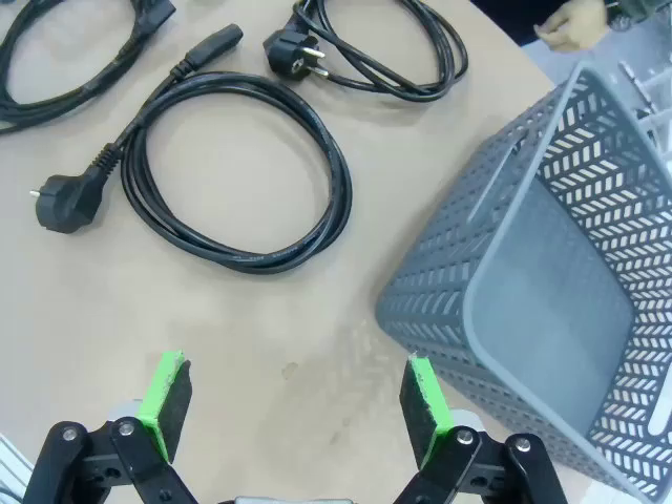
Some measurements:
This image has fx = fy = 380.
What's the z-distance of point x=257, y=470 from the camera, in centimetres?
23 centimetres
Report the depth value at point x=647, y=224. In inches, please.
10 inches
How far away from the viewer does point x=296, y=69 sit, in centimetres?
25 centimetres
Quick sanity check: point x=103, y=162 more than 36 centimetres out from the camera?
No
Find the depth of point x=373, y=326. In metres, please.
0.27 metres
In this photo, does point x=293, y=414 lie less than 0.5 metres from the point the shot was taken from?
Yes
